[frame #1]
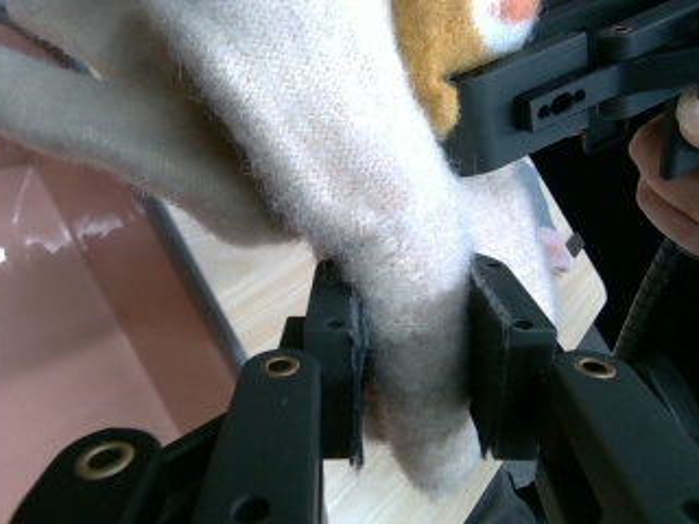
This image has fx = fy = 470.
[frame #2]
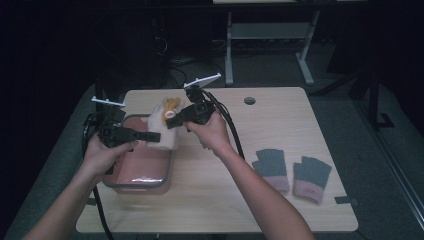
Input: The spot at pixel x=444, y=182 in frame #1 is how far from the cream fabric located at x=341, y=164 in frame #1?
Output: 0.8in
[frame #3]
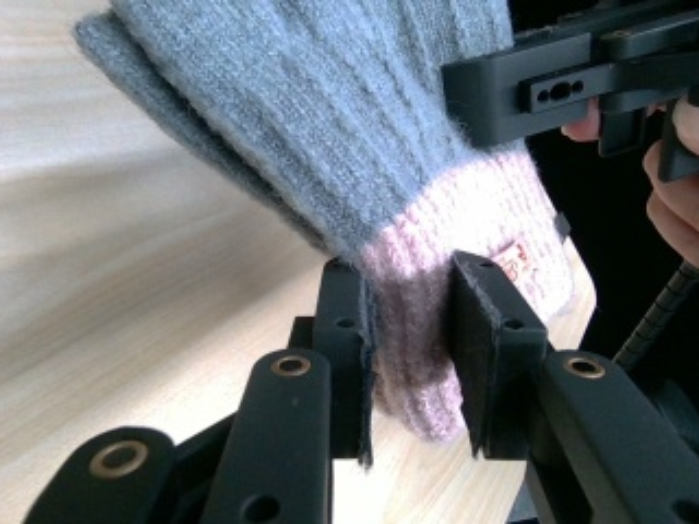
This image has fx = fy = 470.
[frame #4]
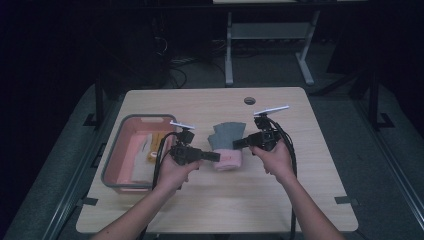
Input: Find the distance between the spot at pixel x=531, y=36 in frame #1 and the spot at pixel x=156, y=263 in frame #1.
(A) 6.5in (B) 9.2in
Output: (A) 6.5in
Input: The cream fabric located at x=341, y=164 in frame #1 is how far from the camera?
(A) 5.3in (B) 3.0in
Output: (B) 3.0in
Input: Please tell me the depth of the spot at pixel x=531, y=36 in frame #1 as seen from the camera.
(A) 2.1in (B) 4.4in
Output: (B) 4.4in
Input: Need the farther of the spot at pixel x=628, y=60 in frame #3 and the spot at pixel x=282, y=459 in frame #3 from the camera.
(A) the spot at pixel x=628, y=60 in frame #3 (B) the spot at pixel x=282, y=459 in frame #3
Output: (A) the spot at pixel x=628, y=60 in frame #3
